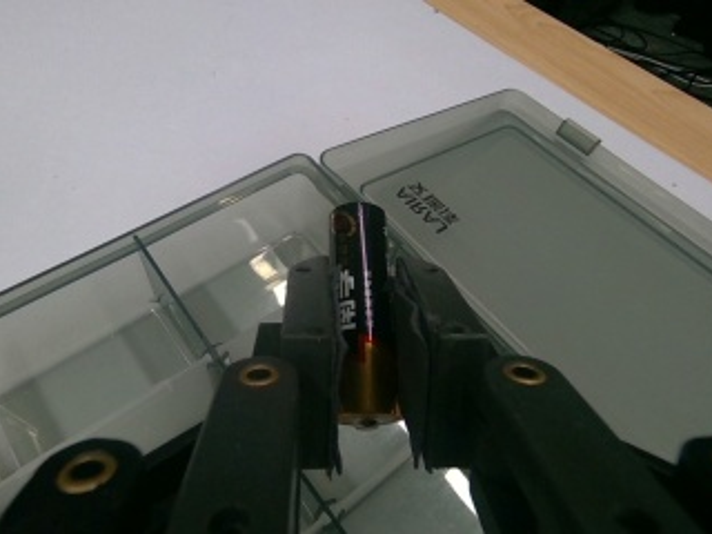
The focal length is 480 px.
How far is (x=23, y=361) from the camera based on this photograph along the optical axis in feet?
0.48

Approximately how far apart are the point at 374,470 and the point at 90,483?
0.11 m

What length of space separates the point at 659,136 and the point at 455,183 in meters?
0.17

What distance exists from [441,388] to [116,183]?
18.4 centimetres

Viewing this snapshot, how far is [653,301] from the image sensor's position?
0.20 meters

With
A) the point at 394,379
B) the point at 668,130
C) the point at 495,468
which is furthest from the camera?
the point at 668,130

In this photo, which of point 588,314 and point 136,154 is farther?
point 136,154

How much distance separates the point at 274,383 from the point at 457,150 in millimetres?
182

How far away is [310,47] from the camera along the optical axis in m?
0.28

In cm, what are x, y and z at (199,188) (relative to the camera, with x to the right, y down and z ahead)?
(-7.0, -3.5, 21.0)

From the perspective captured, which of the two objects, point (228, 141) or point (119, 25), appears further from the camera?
point (119, 25)

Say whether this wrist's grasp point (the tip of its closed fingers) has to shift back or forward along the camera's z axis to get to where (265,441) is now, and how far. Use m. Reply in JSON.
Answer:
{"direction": "back", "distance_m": 0.056}

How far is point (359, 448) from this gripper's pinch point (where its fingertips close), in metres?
0.07

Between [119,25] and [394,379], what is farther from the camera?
[119,25]

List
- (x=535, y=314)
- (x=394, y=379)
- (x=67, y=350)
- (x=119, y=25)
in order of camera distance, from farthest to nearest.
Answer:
(x=119, y=25) > (x=535, y=314) > (x=67, y=350) > (x=394, y=379)

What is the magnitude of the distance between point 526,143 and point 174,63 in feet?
0.62

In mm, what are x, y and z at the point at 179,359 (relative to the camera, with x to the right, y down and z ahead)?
(-62, 32, 164)

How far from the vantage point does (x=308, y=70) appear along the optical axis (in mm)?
267

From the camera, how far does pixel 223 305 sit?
17.8 centimetres

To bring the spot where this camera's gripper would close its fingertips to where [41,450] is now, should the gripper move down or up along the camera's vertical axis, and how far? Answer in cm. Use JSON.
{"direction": "down", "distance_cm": 4.9}

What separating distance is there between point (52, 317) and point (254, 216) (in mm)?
73

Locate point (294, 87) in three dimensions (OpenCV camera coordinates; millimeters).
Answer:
(-33, -96, 257)

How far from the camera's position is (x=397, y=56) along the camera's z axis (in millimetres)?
283

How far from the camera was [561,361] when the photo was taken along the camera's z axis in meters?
0.18

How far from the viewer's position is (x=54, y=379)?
0.15 m

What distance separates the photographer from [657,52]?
1.61 meters

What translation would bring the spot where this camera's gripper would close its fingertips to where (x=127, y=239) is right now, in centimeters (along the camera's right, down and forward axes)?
(-7.0, -1.7, 3.0)
